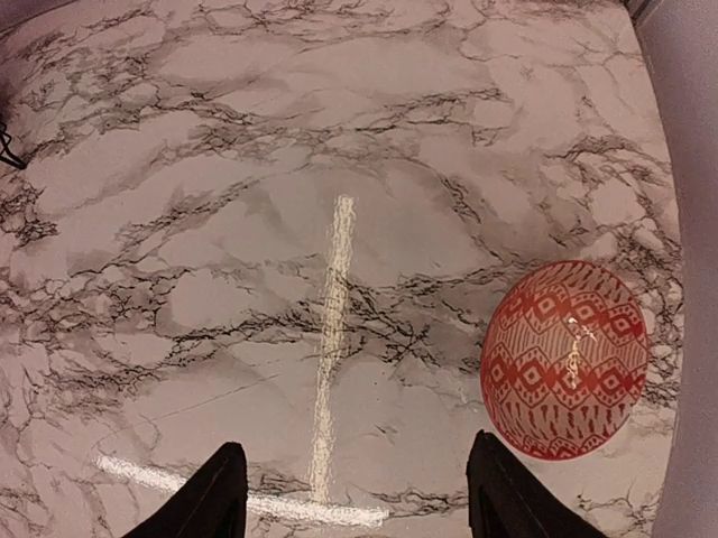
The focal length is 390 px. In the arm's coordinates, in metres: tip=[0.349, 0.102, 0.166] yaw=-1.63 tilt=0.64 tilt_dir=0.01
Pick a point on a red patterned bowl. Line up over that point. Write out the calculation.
Red patterned bowl: at (564, 355)
Where the gripper would land: (363, 387)
Offset right in the picture ≈ 0.139 m
Offset up in the picture ≈ 0.014 m
Picture right, in the arm's axes = (cos(yaw), sin(yaw)) = (cos(-1.63), sin(-1.63)) = (-0.059, -0.998)
Picture up, in the arm's axes = (-sin(yaw), cos(yaw)) = (0.998, -0.059)
Move = offset right × picture right + offset up × picture up = 0.139 × (-0.059, -0.998) + 0.014 × (0.998, -0.059) = (0.006, -0.140) m
New position = tip + move = (0.349, 0.102) + (0.006, -0.140) = (0.355, -0.038) m
Length of the move = √(0.006² + (-0.140)²) = 0.140 m
Lined up already (within 0.02 m)? 0.140 ≥ 0.02, so no
